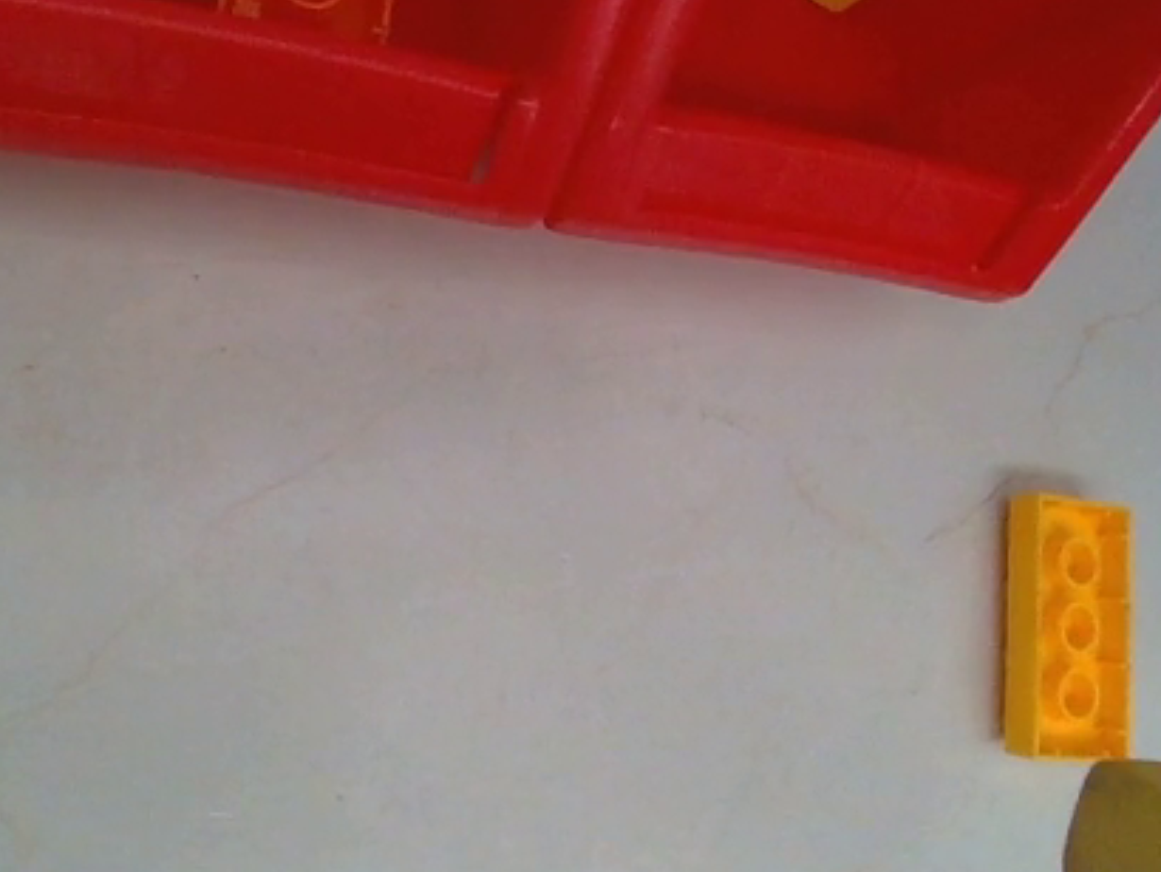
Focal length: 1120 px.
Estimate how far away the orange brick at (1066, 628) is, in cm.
27.6
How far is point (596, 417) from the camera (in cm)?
24.6
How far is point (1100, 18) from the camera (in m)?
0.23
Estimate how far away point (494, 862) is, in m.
0.22
